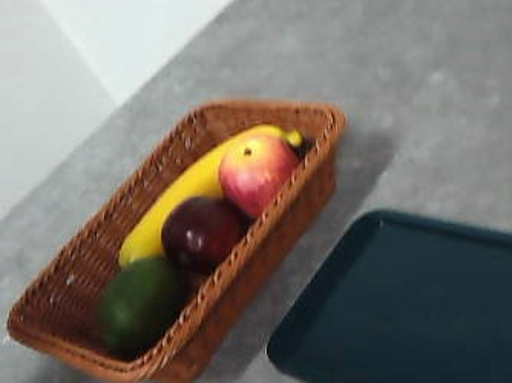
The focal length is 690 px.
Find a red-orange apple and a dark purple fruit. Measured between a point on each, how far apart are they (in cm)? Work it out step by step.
Red-orange apple: at (258, 170), depth ≈ 56.3 cm
Dark purple fruit: at (201, 233), depth ≈ 54.7 cm
Offset across the image ≈ 6.8 cm
Depth offset = 56.3 − 54.7 = 1.6 cm
Distance = √(offset across the image² + depth offset²) = √(6.8² + 1.6²) = 7.0 cm
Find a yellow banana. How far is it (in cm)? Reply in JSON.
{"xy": [181, 198], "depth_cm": 60.0}
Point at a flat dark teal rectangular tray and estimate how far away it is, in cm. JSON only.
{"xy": [497, 339], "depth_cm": 45.1}
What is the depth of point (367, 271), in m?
0.53
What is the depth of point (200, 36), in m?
0.94
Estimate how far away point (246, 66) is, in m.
0.83
